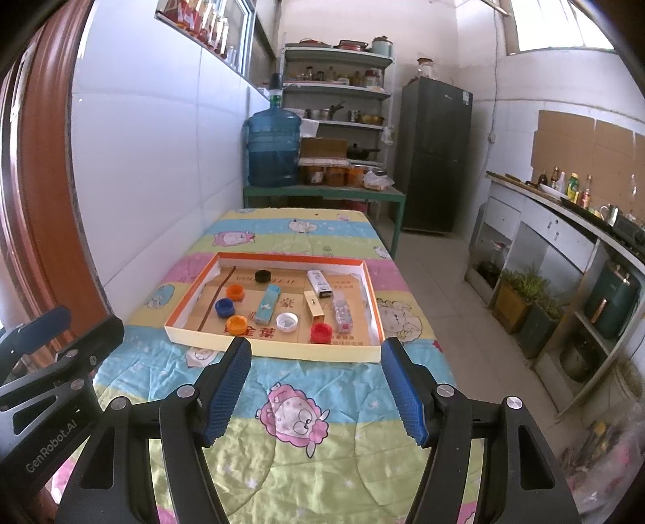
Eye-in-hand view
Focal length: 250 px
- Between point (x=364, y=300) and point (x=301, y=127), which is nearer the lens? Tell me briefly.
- Between point (x=301, y=127) and point (x=364, y=300), the one closer to the camera is point (x=364, y=300).
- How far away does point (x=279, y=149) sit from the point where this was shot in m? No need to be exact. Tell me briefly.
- The distance from the camera to point (x=279, y=149) is 1.1 m.
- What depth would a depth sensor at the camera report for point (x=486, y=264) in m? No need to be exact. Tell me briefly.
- Along the camera's viewing axis, point (x=486, y=264) is 1.4 m out.
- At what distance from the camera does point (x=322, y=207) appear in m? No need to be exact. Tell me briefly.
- In this image, the depth of point (x=322, y=207) is roughly 1.9 m.
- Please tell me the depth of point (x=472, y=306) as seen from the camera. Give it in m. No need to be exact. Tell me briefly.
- The z-distance from the camera to point (x=472, y=306) is 1.3 m.
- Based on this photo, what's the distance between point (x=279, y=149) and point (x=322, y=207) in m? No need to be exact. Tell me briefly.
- The Euclidean distance from point (x=279, y=149) to point (x=322, y=207) measures 0.8 m.
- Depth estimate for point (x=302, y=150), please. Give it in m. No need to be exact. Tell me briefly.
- Looking through the camera, point (x=302, y=150) is about 1.2 m away.
